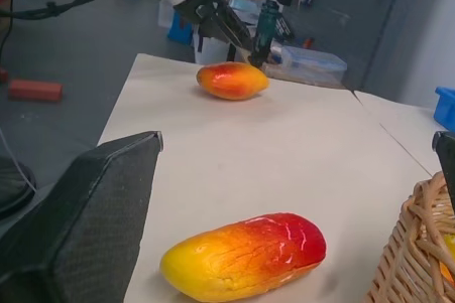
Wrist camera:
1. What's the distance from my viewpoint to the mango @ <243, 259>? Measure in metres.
Close to 0.238 metres.
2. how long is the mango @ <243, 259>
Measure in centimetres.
Maybe 10.9 centimetres.
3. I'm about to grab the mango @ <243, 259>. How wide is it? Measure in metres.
About 0.045 metres.
